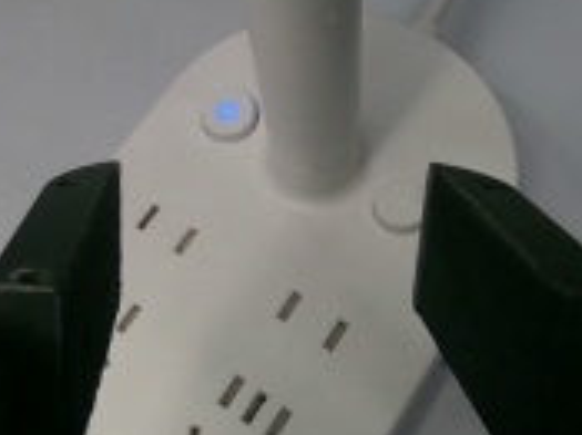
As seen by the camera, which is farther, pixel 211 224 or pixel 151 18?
pixel 151 18

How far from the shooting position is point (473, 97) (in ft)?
0.63

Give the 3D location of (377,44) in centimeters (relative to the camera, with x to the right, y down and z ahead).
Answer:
(2.3, -4.8, 20.1)

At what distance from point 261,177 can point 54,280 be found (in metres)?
0.12

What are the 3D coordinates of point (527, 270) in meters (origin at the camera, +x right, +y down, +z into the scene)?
(0.024, 0.005, 0.079)

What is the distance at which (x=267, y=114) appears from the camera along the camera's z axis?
0.16 metres

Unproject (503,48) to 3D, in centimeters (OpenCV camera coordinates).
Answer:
(6.5, -5.3, 23.2)

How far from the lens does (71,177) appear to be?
0.308ft

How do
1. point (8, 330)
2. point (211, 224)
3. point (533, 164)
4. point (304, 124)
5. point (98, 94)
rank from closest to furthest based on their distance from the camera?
1. point (8, 330)
2. point (304, 124)
3. point (211, 224)
4. point (533, 164)
5. point (98, 94)

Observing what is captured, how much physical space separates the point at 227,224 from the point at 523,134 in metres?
0.10

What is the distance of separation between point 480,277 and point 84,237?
46 millimetres

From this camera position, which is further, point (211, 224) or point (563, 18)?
point (563, 18)

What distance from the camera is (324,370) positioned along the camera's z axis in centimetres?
16.6

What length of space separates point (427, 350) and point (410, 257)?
22 millimetres

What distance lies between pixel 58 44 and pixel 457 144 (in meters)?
0.14

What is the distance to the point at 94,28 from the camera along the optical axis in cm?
24.9

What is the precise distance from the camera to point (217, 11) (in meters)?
0.25

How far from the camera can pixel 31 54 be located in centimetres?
24.7

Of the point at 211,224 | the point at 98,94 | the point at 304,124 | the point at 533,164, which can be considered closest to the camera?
the point at 304,124

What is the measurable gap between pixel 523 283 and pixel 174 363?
4.18 inches

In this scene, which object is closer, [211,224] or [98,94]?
[211,224]

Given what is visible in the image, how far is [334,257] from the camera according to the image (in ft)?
0.58

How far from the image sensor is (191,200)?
186 mm
